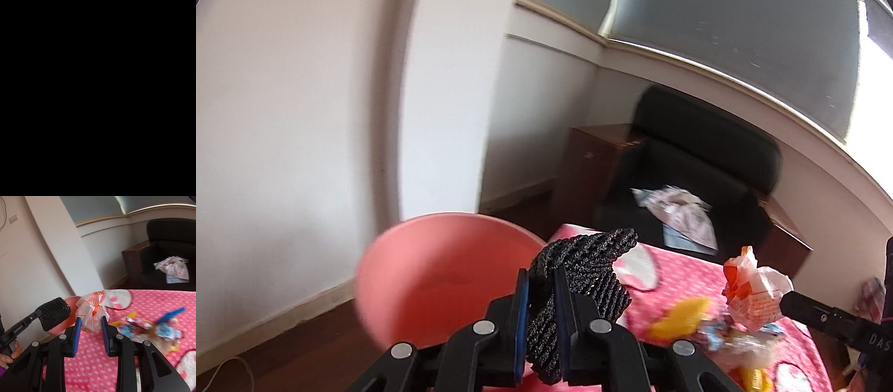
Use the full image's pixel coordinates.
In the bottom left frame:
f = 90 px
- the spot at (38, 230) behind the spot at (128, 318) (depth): 0.352 m
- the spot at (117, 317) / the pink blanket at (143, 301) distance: 0.109 m
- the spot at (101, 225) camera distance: 0.902 m
